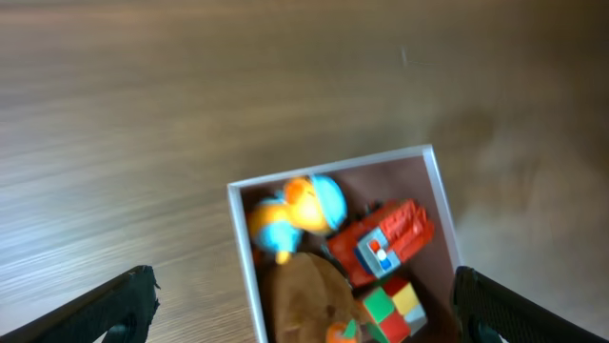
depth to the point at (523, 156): 42.3 centimetres
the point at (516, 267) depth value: 39.3 centimetres
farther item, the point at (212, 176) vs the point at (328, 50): the point at (328, 50)
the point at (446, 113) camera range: 40.2 centimetres
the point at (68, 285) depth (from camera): 27.4 centimetres
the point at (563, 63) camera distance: 47.0 centimetres
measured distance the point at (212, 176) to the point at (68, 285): 15.8 centimetres
